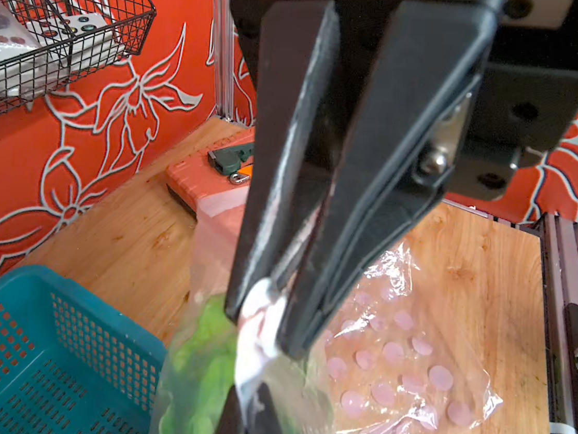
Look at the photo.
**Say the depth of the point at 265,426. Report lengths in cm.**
7.8 cm

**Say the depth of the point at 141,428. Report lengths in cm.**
37.1 cm

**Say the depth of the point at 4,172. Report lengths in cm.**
44.2 cm

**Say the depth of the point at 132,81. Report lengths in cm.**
59.7 cm

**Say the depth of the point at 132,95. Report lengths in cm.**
60.8 cm

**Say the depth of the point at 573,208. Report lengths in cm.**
70.5 cm

